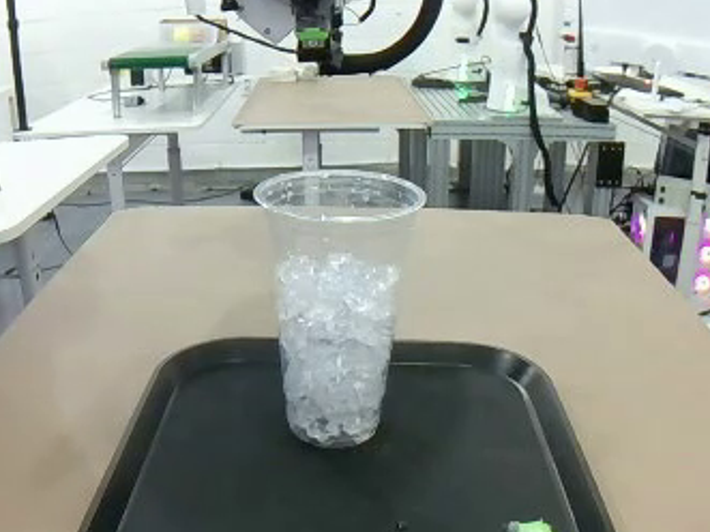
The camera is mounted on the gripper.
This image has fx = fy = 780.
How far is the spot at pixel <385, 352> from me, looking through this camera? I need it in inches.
approx. 17.1 inches
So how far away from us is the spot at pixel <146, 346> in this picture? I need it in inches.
approx. 22.4 inches
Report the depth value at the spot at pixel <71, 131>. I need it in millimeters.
approx. 2133 millimeters
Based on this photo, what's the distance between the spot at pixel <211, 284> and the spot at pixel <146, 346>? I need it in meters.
approx. 0.125 meters
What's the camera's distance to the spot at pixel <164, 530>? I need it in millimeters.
approx. 376 millimeters
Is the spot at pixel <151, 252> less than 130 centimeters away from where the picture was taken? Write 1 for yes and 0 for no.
1
